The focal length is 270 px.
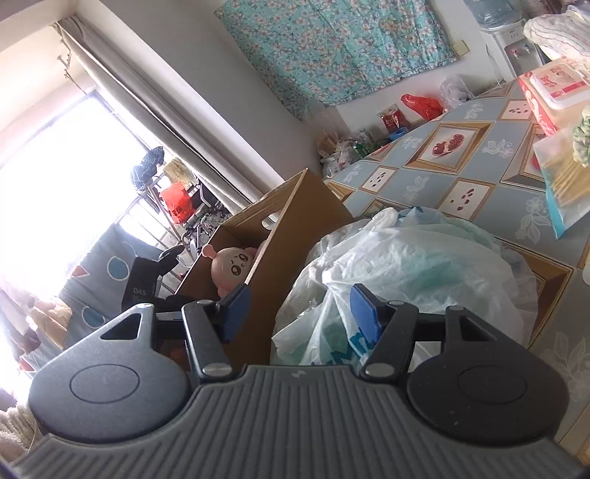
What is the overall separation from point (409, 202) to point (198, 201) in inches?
90.25

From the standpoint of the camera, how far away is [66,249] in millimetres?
2063

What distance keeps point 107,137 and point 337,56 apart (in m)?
2.705

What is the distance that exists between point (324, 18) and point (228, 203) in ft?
5.082

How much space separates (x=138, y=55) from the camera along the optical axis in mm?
1389

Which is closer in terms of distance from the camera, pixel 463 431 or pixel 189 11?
pixel 463 431

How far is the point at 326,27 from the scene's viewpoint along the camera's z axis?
1.508m

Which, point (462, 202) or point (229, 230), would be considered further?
point (229, 230)

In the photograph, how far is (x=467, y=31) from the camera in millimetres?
1170

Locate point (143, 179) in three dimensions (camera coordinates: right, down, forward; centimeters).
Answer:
(-149.8, -46.5, 231.3)

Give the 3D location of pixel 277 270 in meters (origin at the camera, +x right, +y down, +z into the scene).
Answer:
(-0.031, 0.057, 0.365)

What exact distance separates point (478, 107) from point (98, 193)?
3.259m

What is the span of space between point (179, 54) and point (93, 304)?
7.250 ft

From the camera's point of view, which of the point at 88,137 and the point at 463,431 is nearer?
the point at 463,431

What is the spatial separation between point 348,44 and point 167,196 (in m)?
2.008

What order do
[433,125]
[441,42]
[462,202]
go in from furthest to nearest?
[441,42], [433,125], [462,202]

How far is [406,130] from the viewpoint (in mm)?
1748

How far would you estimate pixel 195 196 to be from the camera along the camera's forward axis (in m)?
2.392

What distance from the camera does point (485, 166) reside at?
0.320 meters

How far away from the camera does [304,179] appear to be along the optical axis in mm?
452

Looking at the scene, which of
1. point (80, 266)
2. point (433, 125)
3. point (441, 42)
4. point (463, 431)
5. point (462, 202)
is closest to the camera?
point (463, 431)

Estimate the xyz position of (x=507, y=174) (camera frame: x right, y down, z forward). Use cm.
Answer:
(27.1, -7.0, 27.8)

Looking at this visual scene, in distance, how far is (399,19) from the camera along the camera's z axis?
1.294 metres
